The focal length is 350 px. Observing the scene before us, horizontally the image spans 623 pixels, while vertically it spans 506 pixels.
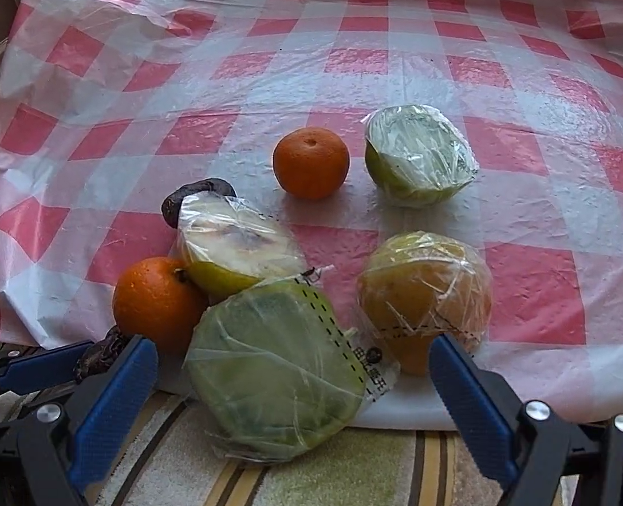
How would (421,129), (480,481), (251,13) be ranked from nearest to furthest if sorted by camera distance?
(480,481) < (421,129) < (251,13)

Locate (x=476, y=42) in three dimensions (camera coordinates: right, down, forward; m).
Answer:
(0.184, -0.227, 0.304)

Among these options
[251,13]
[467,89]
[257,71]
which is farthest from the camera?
[251,13]

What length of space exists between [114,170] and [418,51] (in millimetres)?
297

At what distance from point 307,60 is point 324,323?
273 mm

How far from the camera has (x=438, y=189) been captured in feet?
0.512

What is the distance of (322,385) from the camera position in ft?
0.369

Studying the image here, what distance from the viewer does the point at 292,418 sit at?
110 mm

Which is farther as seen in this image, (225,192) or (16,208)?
(16,208)

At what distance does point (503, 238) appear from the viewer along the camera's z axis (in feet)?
0.551

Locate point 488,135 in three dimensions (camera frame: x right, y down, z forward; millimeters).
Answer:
(124, -80, 214)

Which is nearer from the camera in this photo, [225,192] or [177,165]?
[225,192]

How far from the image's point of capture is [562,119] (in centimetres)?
22.0

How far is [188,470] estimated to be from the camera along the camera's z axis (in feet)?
0.362

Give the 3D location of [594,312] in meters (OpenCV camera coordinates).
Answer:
(0.146, 0.032, 0.136)

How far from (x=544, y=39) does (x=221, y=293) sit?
1.573ft

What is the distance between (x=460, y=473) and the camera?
0.106m

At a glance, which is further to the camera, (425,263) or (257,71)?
(257,71)

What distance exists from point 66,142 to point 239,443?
0.336 metres

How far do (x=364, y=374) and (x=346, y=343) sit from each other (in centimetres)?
1.3

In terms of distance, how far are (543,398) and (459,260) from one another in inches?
2.94

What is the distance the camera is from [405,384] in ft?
0.445

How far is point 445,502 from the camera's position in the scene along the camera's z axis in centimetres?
9.6
